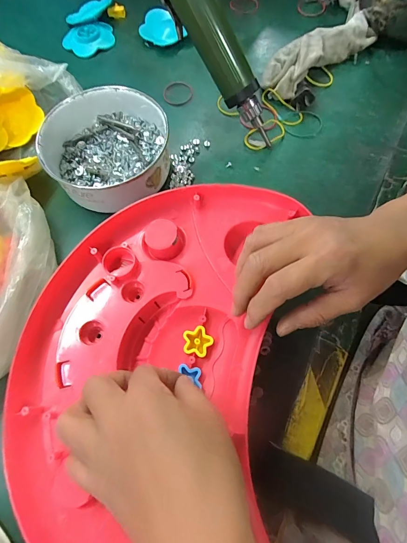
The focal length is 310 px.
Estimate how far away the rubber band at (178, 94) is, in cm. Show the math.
Endpoints: (163, 94), (193, 94)
Real size ≈ 4.2 cm
Apparent size = 193 − 163 = 30 px
Depth = focal length × real size / apparent size = 310 × 4.2 / 30 = 43.4 cm
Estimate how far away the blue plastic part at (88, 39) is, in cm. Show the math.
Endpoints: (62, 46), (113, 34)
Real size ≈ 8.2 cm
Apparent size = √((113 − 62)² + (46 − 34)²) = 52 px
Depth = focal length × real size / apparent size = 310 × 8.2 / 52 = 48.9 cm
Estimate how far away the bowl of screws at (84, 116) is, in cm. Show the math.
Endpoints: (35, 148), (168, 148)
Real size ≈ 15.4 cm
Apparent size = 168 − 35 = 133 px
Depth = focal length × real size / apparent size = 310 × 15.4 / 133 = 35.9 cm
